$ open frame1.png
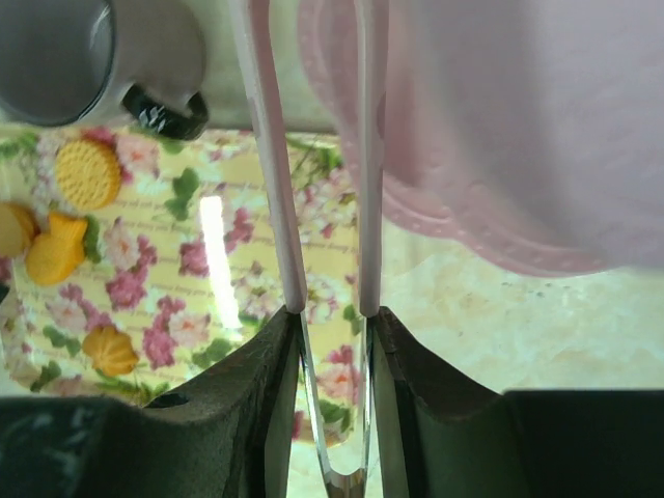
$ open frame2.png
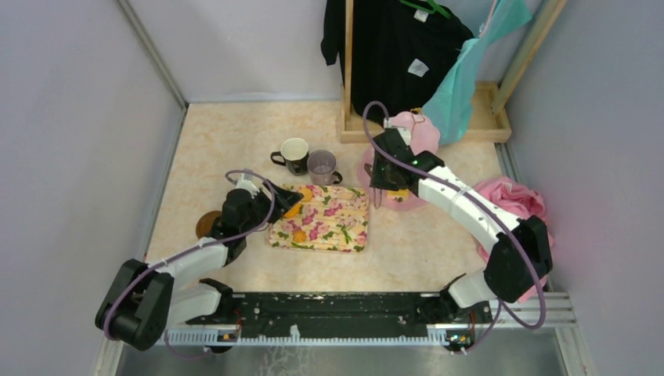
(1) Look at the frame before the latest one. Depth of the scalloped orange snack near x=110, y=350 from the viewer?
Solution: 13.3 in
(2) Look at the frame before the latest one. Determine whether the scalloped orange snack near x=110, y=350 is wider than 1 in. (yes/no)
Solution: yes
